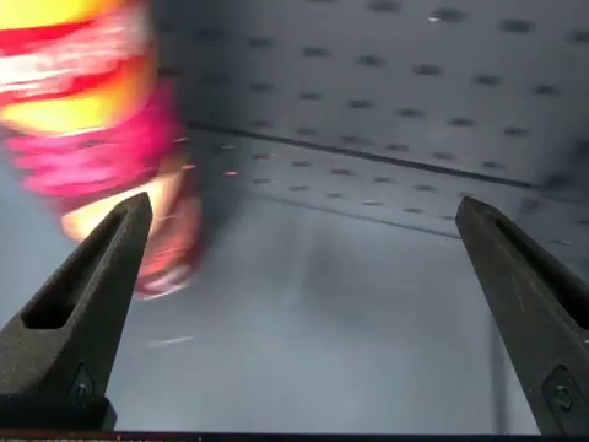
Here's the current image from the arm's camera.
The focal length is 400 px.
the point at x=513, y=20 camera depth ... 16 centimetres
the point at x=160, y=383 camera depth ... 23 centimetres
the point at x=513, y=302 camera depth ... 9 centimetres
